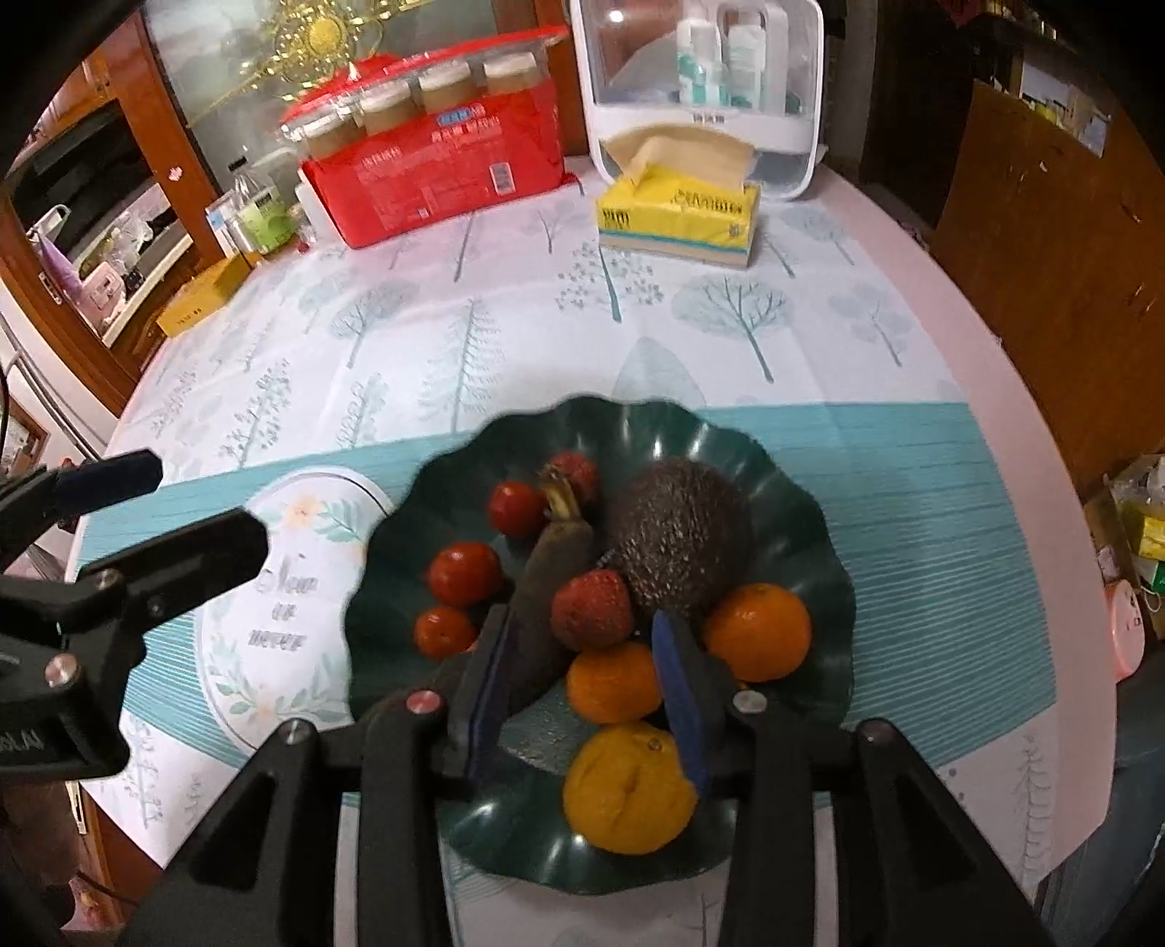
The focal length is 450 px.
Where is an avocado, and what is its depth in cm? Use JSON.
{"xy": [681, 543], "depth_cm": 16.2}
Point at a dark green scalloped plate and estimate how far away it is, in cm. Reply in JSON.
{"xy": [816, 511], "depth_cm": 18.7}
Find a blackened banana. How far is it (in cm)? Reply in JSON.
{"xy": [543, 583], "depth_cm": 17.7}
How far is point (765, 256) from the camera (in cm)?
33.0
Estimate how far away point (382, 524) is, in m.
0.215
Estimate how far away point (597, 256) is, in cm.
34.9
